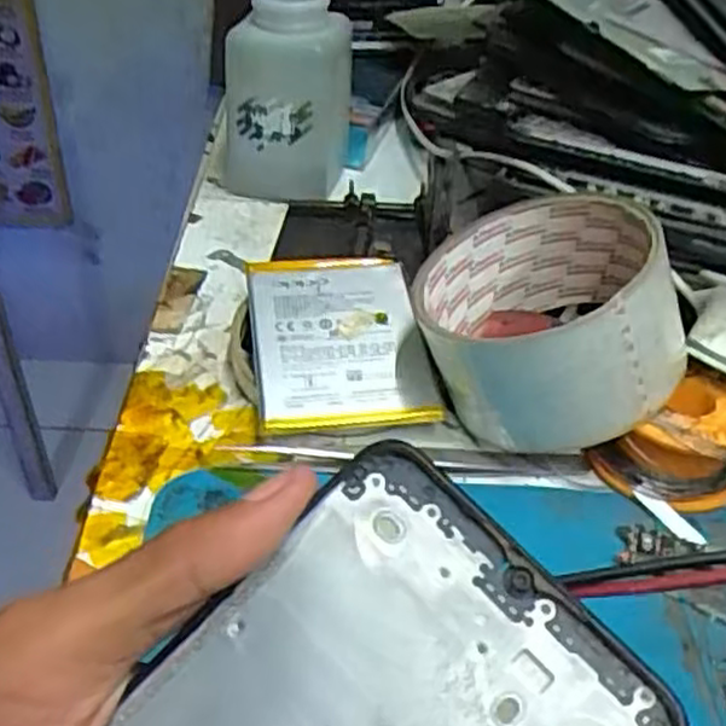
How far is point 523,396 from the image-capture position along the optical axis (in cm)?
27.4

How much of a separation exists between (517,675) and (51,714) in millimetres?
79

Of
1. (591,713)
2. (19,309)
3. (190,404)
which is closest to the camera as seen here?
(591,713)

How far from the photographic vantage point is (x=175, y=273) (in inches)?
14.99

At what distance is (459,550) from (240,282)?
9.83 inches

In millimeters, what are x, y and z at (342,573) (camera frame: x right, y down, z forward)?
(-4, 38, 155)

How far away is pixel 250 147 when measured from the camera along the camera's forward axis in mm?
432

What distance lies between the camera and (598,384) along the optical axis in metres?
0.27

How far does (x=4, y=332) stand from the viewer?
1243 millimetres

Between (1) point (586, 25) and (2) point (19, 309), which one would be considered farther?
(2) point (19, 309)

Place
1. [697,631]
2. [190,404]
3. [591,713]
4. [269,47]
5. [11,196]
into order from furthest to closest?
[11,196] → [269,47] → [190,404] → [697,631] → [591,713]

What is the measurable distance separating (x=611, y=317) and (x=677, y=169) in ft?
0.41

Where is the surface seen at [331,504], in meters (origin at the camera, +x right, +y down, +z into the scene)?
(-0.006, 0.026, 0.158)

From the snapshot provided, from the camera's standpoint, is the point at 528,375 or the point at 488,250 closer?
the point at 528,375

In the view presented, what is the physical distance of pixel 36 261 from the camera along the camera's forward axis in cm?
168.5

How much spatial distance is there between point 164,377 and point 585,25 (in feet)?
0.75

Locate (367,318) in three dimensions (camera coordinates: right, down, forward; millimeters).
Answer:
(2, -17, 329)

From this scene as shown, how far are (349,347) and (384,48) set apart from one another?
32.5 cm

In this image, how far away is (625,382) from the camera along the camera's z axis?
26.8 cm

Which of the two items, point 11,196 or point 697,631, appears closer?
point 697,631

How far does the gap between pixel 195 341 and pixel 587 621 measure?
23.2 cm

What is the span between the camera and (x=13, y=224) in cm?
163.8

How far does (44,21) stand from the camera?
1.59m
